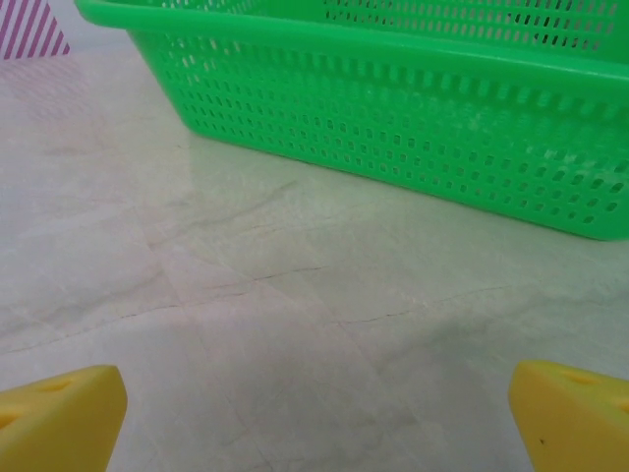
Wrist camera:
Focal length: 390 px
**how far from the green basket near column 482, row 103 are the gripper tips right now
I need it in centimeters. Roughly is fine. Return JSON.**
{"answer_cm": 13}

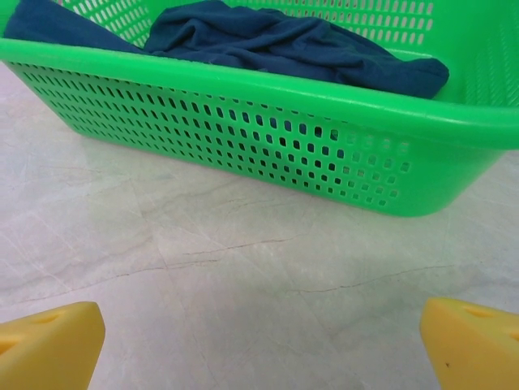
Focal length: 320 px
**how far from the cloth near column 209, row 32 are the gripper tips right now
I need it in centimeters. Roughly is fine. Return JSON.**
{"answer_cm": 28}

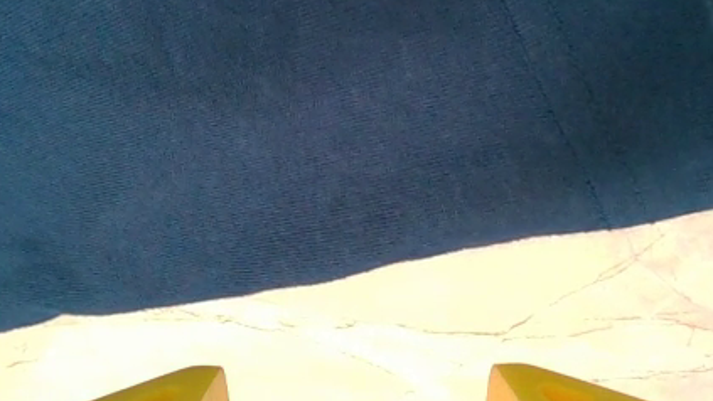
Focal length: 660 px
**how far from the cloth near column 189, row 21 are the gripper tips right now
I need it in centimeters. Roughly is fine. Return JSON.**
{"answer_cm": 7}

